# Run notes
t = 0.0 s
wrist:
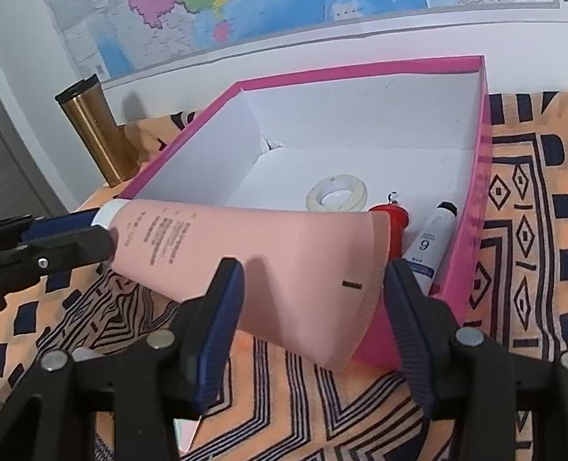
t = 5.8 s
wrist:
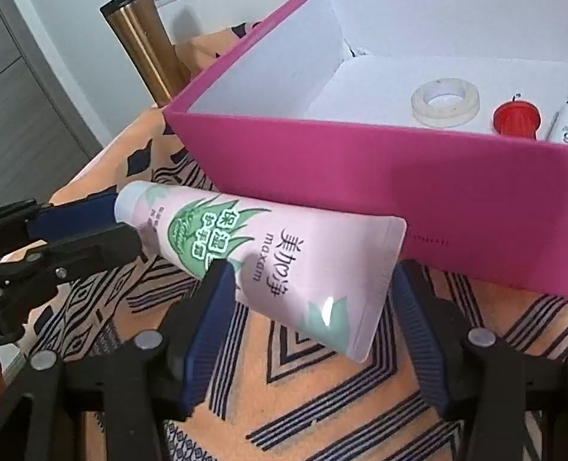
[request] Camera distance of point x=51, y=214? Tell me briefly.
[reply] Looks like 17.3 cm.
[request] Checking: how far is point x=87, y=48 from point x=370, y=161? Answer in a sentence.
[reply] I'd say 113.7 cm.
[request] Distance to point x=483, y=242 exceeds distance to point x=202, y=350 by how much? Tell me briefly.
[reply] 7.3 cm, approximately.
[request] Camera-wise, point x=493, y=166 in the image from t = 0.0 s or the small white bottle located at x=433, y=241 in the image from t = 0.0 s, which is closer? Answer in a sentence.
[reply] The small white bottle located at x=433, y=241 in the image from t = 0.0 s is in front.
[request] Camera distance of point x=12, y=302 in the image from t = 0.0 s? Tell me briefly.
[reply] 44.7 cm or so.
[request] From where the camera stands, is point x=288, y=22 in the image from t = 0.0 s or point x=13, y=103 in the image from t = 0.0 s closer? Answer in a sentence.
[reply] I'd say point x=288, y=22 in the image from t = 0.0 s.
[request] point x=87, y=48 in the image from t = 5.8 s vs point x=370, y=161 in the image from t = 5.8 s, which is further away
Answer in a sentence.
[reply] Point x=87, y=48 in the image from t = 5.8 s sits farther back.
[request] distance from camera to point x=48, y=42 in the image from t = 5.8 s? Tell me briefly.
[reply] 107.1 cm from the camera.
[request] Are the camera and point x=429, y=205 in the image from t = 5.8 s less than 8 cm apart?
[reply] No.
